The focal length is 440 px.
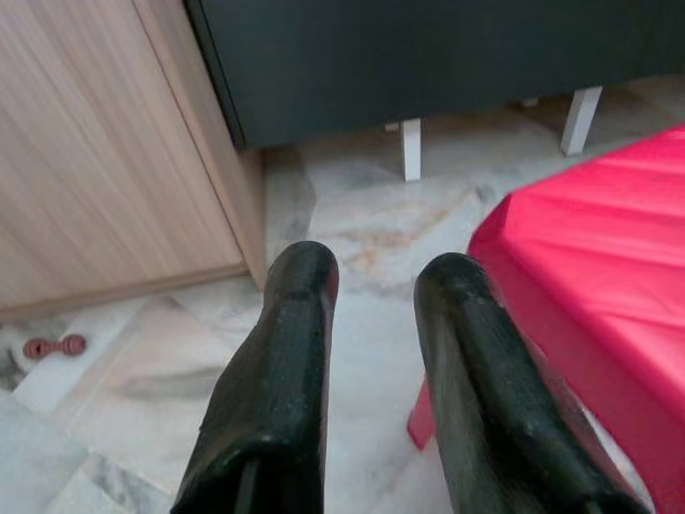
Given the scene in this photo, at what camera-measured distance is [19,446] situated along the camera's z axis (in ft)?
2.31

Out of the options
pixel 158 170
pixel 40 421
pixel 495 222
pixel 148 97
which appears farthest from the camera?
pixel 40 421

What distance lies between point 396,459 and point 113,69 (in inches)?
25.22

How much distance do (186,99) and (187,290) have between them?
0.44 metres

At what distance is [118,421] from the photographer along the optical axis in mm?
710

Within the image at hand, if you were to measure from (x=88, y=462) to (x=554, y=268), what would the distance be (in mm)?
732

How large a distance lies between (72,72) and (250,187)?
0.41m

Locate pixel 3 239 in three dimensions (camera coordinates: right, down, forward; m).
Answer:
(-0.542, -0.024, 0.686)

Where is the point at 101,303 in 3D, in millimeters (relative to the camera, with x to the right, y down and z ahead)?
(-496, 99, 878)

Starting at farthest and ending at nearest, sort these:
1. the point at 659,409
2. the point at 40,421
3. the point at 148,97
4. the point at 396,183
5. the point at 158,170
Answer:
1. the point at 396,183
2. the point at 40,421
3. the point at 158,170
4. the point at 148,97
5. the point at 659,409

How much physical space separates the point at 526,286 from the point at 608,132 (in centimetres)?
103.0

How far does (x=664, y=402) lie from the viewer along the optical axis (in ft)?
0.71

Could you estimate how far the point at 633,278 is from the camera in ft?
0.86

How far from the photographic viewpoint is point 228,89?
2.421 ft

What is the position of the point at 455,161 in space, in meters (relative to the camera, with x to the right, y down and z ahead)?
(0.273, -0.235, 1.096)

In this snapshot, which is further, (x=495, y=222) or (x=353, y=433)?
(x=353, y=433)

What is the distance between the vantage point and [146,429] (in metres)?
0.70

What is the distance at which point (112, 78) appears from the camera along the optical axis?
54.0 cm

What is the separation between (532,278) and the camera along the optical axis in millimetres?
282

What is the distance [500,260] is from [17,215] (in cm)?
70.6

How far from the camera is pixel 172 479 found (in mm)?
637

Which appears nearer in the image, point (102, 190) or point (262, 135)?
point (102, 190)

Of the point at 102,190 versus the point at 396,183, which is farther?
the point at 396,183
